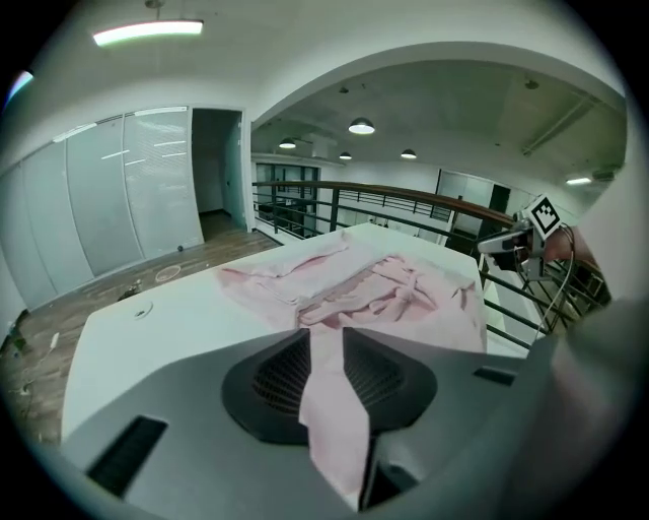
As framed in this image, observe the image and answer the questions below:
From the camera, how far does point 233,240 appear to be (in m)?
2.408

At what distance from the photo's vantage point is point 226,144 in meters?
2.557

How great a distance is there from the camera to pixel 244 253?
200.7cm

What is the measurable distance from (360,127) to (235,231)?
330.5cm

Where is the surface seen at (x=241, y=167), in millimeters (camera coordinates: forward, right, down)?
(2345, -1576, -1666)

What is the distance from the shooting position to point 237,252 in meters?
2.028

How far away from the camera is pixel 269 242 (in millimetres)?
2403

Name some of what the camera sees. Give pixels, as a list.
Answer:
- garment (355, 279)

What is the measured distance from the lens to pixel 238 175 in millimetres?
2493

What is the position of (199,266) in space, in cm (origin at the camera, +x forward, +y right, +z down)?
(161.5, -164.3, 11.3)

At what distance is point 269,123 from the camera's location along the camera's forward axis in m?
4.163

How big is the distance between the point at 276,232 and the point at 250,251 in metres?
0.646

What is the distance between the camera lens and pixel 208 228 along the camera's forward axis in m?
3.011
